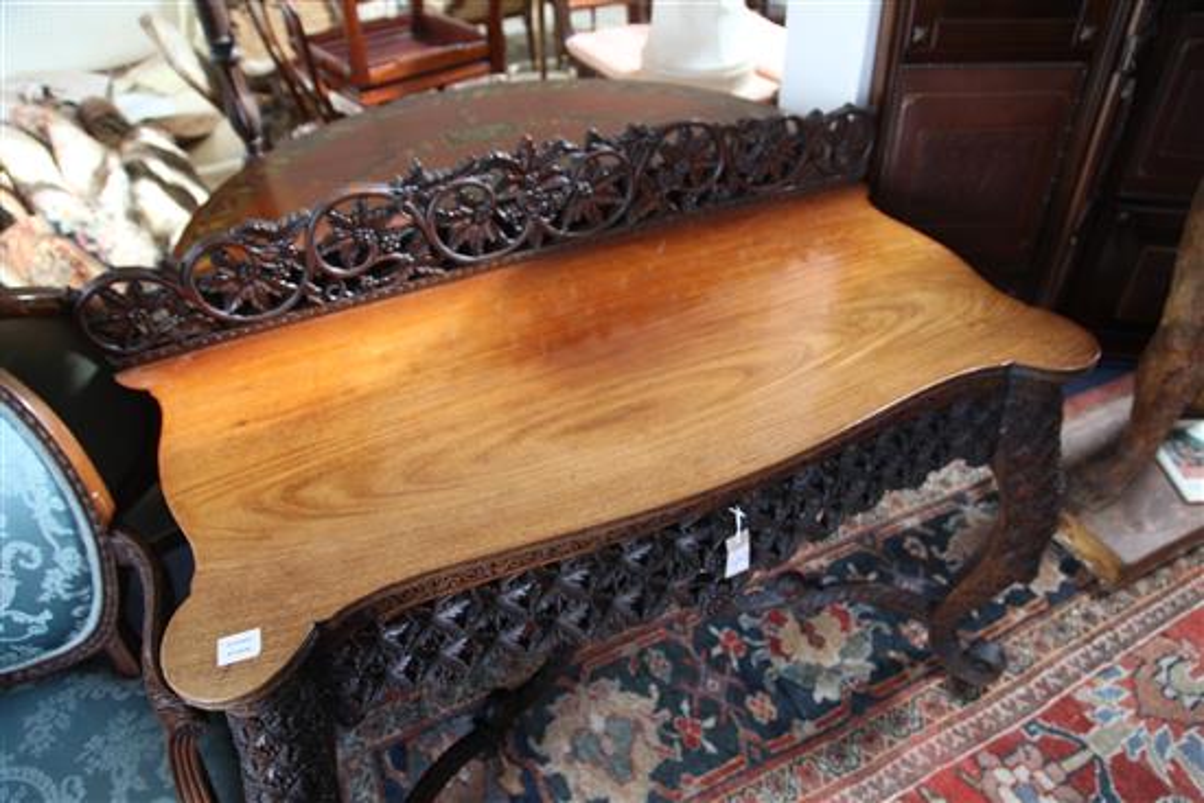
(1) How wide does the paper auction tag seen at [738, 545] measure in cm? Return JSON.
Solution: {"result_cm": 3}
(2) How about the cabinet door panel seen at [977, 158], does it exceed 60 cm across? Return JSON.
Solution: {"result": false}
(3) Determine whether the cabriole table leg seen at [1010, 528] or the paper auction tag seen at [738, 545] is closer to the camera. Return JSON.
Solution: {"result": "paper auction tag"}
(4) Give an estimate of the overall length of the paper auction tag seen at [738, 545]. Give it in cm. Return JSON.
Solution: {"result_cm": 10}
